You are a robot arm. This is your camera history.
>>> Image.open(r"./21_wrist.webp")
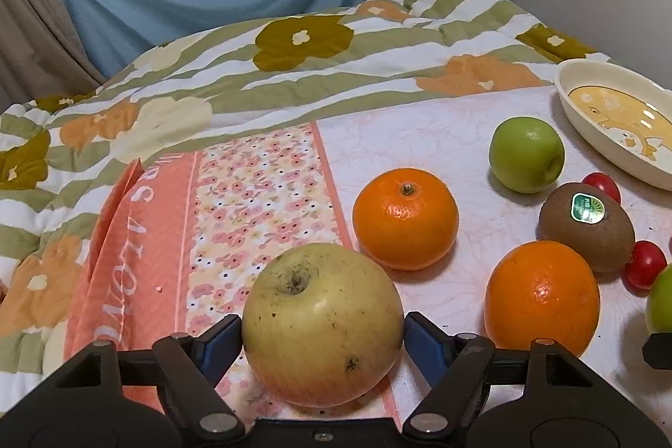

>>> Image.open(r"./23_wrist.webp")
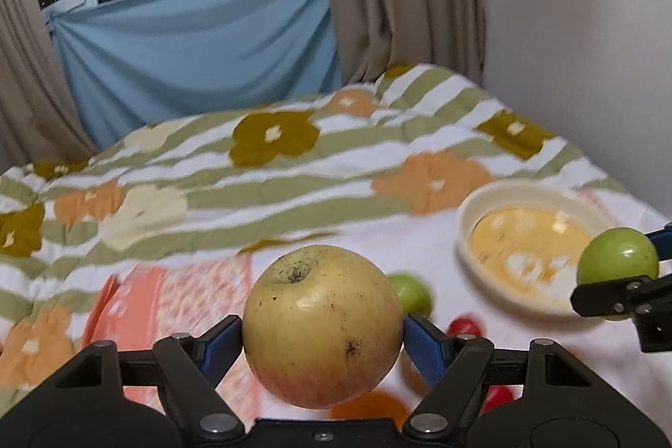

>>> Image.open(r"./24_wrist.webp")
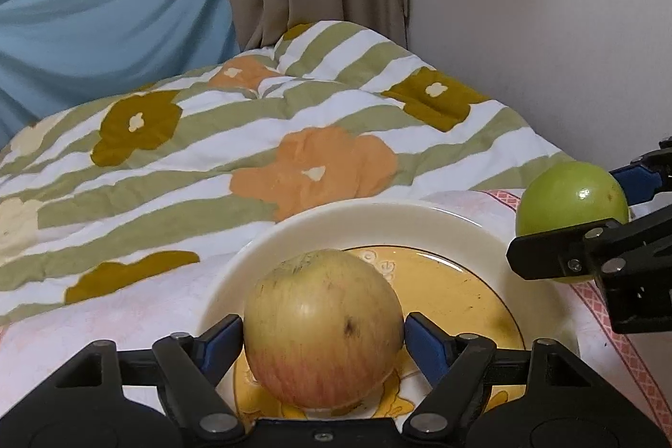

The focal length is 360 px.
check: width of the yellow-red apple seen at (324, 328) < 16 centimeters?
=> yes
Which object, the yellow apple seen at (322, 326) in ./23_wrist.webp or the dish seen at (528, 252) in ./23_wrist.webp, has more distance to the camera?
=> the dish
